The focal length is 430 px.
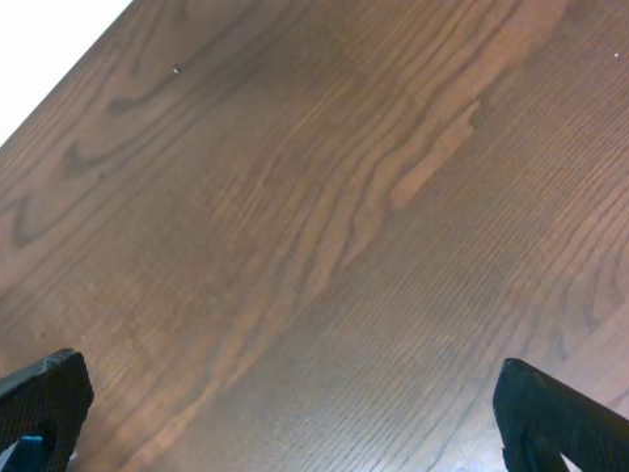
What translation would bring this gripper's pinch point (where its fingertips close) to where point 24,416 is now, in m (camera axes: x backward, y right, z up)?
(0.022, -0.046, 0.002)

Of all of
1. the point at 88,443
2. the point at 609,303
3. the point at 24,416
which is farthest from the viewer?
the point at 88,443

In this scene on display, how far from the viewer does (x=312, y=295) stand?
384 mm

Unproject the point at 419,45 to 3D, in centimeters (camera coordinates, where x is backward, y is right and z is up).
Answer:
(-39.9, 9.7, 17.7)

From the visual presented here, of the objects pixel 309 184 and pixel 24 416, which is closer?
pixel 24 416

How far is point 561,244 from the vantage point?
36.6cm

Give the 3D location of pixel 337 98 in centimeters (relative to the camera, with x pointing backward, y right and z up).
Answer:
(-40.2, 2.1, 12.9)

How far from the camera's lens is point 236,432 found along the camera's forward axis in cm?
37.8

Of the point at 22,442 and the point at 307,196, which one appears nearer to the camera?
the point at 22,442

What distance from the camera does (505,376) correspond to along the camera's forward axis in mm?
93

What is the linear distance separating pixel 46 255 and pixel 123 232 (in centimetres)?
9.0

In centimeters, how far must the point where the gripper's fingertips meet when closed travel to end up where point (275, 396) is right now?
30.5

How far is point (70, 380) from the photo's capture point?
0.089 meters

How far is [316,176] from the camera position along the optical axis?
39.6cm

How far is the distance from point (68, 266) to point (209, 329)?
0.536 feet

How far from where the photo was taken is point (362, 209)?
388 millimetres

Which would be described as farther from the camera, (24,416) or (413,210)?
(413,210)

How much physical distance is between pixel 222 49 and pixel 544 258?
0.356m

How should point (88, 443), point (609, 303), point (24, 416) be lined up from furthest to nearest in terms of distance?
point (88, 443) > point (609, 303) > point (24, 416)

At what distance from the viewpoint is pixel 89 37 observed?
0.433m

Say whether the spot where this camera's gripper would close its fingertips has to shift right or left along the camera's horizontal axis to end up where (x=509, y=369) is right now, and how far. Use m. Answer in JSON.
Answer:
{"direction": "right", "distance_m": 0.047}

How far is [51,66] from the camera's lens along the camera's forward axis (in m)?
0.419

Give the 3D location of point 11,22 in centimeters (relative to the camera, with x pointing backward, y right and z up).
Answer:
(-35.3, -26.7, 18.8)

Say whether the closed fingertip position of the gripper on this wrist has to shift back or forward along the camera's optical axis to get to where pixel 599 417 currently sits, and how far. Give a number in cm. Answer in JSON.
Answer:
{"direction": "back", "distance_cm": 2.6}

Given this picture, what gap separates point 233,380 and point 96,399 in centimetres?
14.1

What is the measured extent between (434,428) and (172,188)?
0.321m

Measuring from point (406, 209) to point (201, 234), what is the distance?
0.193m
